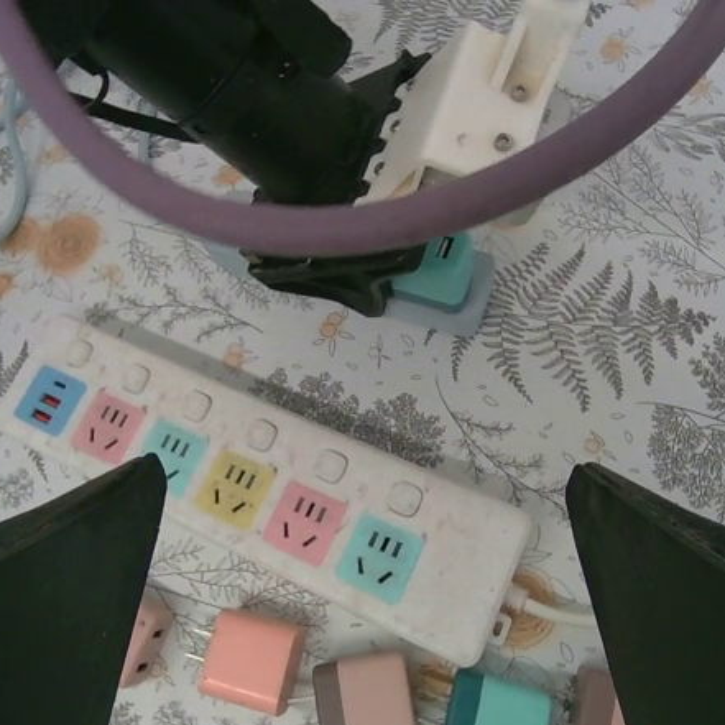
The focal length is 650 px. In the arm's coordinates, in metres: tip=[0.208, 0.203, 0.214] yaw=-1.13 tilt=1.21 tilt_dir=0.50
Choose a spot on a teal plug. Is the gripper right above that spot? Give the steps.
Teal plug: at (438, 268)
Spot straight below the gripper: (432, 549)
Gap right in the image ≈ 0.009 m
Gap up in the image ≈ 0.138 m
Image right, in the arm's axes = (cos(yaw), sin(yaw)) = (cos(-1.13), sin(-1.13)) = (0.427, -0.904)
Image up, in the arm's axes = (-sin(yaw), cos(yaw)) = (0.904, 0.427)
Move = gap right · image right + gap up · image up = 0.009 · (0.427, -0.904) + 0.138 · (0.904, 0.427) = (0.129, 0.051) m
New position = tip + move = (0.208, 0.203) + (0.129, 0.051) = (0.337, 0.254) m
Length of the move = √(0.129² + 0.051²) = 0.139 m
Lined up (within 0.02 m)? 0.139 ≥ 0.02, so no
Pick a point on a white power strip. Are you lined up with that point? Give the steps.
White power strip: at (253, 477)
Spot straight below the gripper: (432, 549)
Gap right in the image ≈ -0.092 m
Gap up in the image ≈ 0.038 m
Image right, in the arm's axes = (cos(yaw), sin(yaw)) = (cos(-1.13), sin(-1.13)) = (0.427, -0.904)
Image up, in the arm's axes = (-sin(yaw), cos(yaw)) = (0.904, 0.427)
Move = gap right · image right + gap up · image up = -0.092 · (0.427, -0.904) + 0.038 · (0.904, 0.427) = (-0.005, 0.099) m
New position = tip + move = (0.208, 0.203) + (-0.005, 0.099) = (0.203, 0.302) m
Length of the move = √((-0.005)² + 0.099²) = 0.099 m
Lined up (within 0.02 m)? 0.099 ≥ 0.02, so no
